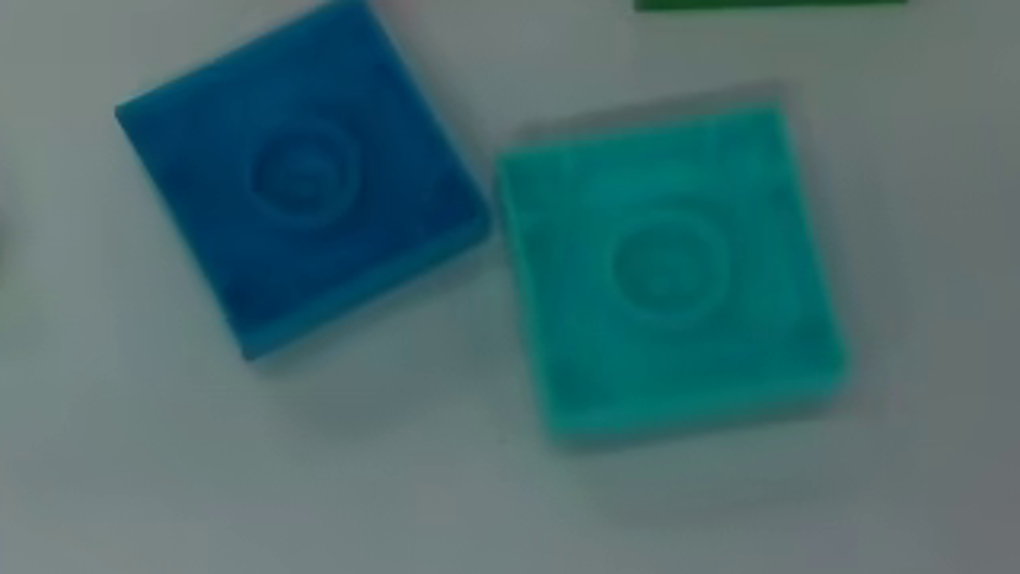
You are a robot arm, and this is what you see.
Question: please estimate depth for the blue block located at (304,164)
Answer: The depth of the blue block located at (304,164) is 0.219 m.

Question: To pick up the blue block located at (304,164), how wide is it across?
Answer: The blue block located at (304,164) has a width of 0.032 m.

